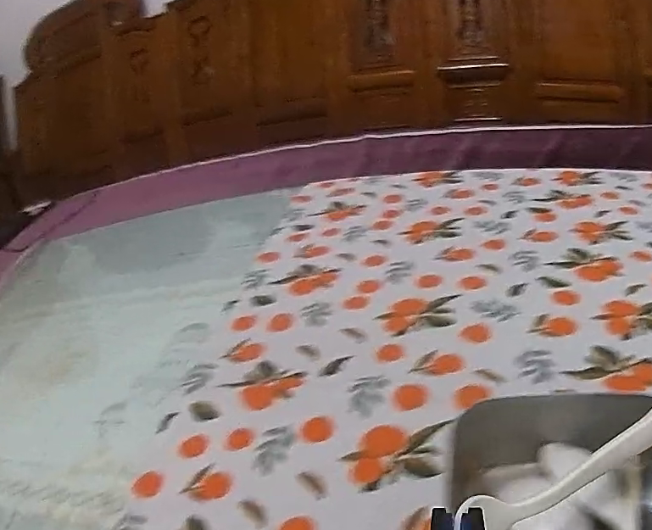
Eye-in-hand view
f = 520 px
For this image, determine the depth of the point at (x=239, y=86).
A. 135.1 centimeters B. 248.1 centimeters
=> A.
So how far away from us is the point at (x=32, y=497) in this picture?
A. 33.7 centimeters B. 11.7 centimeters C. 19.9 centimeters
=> A.
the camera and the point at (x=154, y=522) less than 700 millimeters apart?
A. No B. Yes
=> B.
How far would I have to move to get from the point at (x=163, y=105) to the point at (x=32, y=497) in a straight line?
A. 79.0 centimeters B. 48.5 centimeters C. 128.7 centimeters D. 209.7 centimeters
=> C.
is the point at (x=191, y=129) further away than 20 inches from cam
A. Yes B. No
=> A.
